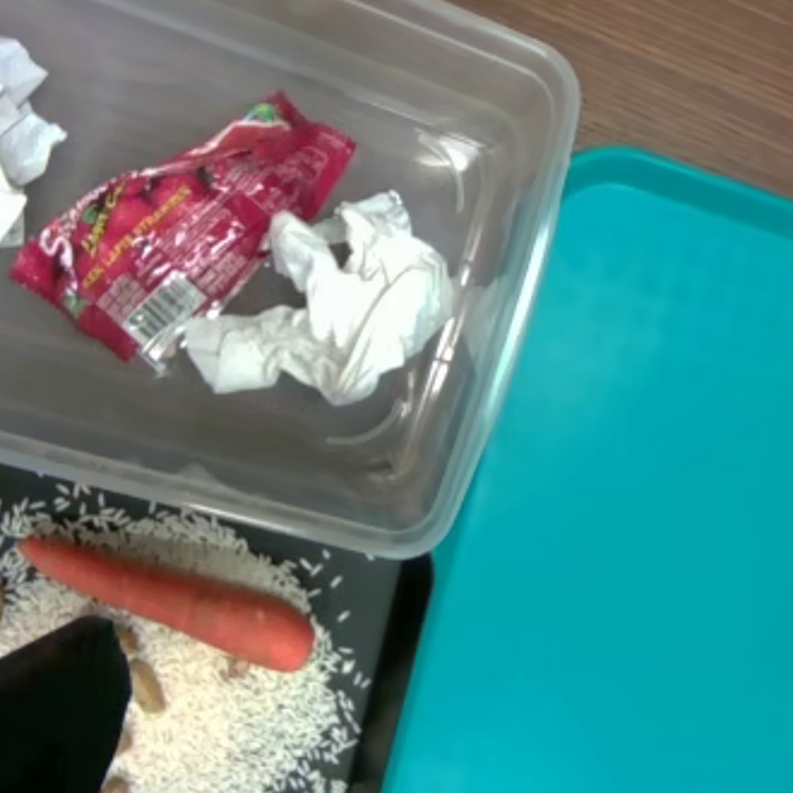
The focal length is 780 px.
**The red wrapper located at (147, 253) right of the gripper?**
No.

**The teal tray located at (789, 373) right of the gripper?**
Yes.

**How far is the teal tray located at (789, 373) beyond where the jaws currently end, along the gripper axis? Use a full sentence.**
The remaining forward travel before the fingers are even with the teal tray located at (789, 373) is 29.2 cm.

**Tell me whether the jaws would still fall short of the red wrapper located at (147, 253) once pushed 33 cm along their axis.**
No.

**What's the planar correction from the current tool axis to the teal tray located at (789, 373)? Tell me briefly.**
You'd move 14.9 cm to the right and 9.9 cm down.

